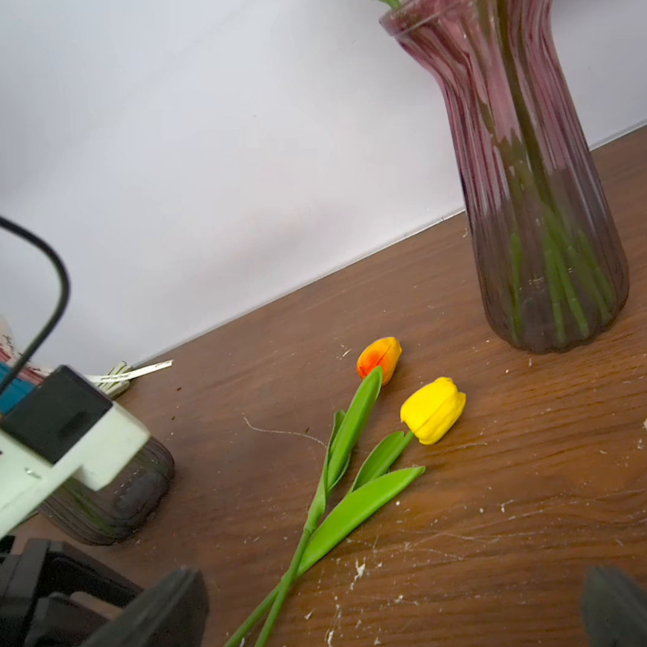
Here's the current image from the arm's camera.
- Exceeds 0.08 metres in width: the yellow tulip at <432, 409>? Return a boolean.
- False
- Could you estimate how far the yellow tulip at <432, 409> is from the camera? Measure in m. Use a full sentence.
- The photo places the yellow tulip at <432, 409> at a depth of 0.280 metres.
